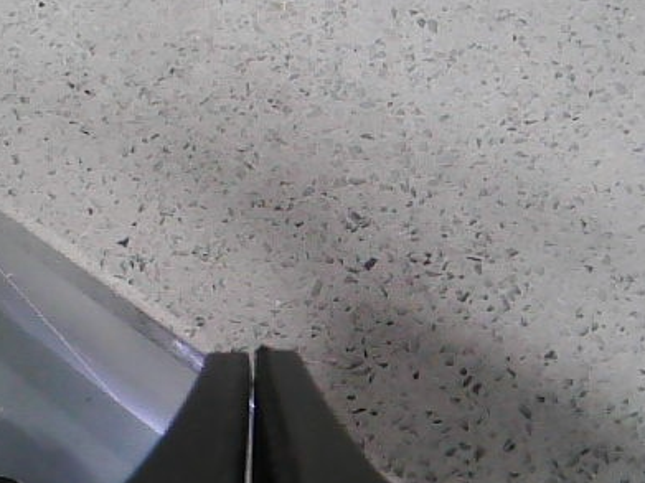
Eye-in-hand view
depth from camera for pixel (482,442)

Around 19.3 centimeters.

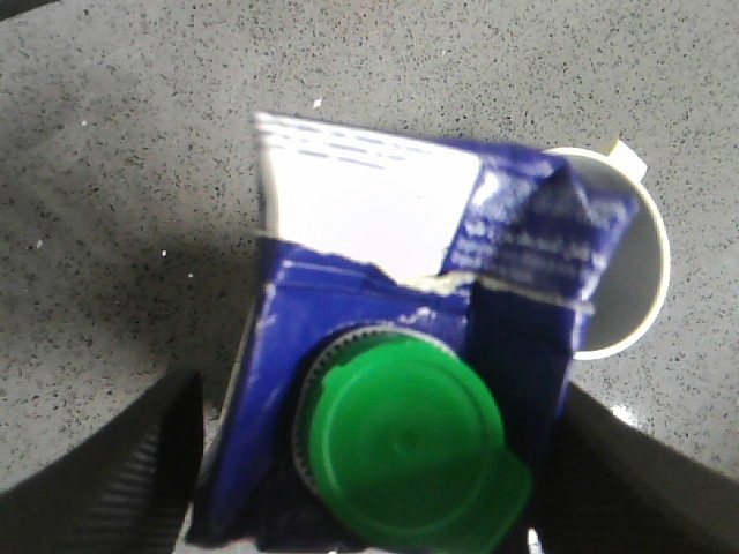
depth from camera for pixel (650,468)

Around 7.3 centimeters.

